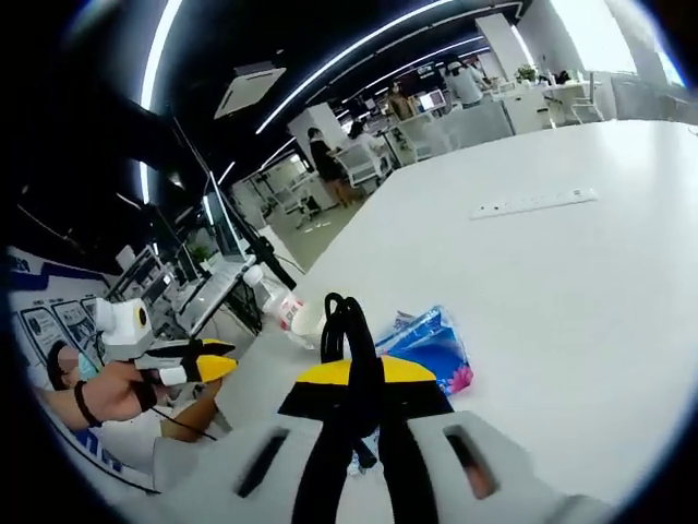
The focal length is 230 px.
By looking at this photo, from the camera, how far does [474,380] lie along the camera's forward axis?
0.667 feet

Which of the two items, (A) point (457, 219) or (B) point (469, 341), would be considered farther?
(A) point (457, 219)

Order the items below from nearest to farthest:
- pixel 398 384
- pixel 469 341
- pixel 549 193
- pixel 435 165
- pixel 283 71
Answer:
1. pixel 398 384
2. pixel 469 341
3. pixel 549 193
4. pixel 435 165
5. pixel 283 71

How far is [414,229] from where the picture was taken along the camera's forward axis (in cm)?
54.1

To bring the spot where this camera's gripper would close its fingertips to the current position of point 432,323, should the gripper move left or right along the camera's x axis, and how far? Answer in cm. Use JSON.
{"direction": "right", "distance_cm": 7.7}

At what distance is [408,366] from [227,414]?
0.469 meters

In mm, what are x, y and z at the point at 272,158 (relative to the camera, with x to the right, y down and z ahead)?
(-2138, -2395, 5055)

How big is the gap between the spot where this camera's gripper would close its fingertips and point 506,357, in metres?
0.180

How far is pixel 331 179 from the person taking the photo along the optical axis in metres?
3.525

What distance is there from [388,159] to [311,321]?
3.253 meters

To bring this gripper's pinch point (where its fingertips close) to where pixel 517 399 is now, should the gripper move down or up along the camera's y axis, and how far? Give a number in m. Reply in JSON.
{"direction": "down", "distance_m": 0.088}

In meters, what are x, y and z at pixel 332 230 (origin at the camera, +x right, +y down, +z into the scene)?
(-0.391, -0.368, 3.359)

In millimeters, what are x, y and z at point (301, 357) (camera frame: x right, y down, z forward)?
(-105, 187, 386)

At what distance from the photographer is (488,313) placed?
26.2 cm

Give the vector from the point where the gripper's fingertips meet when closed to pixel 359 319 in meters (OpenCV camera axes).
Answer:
(-0.011, -0.017, 0.010)

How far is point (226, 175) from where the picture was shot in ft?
15.288

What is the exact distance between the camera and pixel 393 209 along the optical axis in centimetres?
71.7

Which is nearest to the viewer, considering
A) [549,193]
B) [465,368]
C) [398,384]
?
[398,384]

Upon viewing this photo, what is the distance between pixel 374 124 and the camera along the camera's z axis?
10.449 feet

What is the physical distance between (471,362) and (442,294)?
131 mm

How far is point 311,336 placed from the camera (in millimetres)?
304

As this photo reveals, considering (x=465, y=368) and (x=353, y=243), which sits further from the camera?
(x=353, y=243)

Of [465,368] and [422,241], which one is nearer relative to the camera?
[465,368]

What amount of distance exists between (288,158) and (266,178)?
69.7 centimetres

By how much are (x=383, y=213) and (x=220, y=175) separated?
542.6 cm

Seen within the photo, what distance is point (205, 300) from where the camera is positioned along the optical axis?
0.516 meters

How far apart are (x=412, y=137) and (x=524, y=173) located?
226.7 cm
